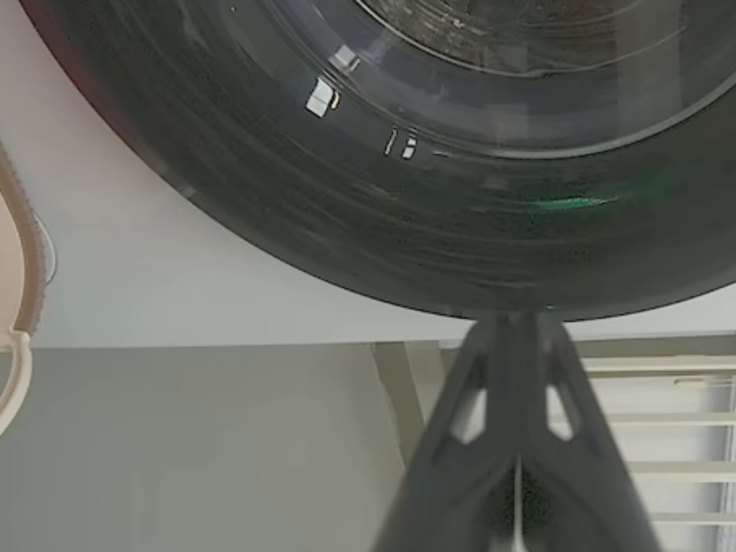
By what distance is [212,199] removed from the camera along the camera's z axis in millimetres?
472

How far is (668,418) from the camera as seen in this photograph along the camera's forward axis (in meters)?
1.838

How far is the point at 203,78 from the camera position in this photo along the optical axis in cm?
44.3

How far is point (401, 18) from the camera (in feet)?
1.519

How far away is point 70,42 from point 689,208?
34.3cm

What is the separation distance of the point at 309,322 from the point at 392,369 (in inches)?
48.51

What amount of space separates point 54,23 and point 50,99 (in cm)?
9.2

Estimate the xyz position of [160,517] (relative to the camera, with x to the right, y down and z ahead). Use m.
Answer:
(-0.231, 0.282, 0.974)

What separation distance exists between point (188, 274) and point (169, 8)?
0.694 ft

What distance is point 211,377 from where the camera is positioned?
3.645ft

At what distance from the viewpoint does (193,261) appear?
57.7 centimetres

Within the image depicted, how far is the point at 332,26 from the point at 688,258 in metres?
0.249

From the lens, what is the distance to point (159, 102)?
44.7cm

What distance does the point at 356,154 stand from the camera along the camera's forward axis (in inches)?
18.18

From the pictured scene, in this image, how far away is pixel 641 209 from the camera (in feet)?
1.422

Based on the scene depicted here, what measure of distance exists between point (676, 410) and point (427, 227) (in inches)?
63.02

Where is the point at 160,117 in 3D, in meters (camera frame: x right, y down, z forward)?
(-0.108, -0.085, 0.450)

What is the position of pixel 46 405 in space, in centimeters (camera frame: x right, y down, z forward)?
(-29.4, 12.3, 80.4)
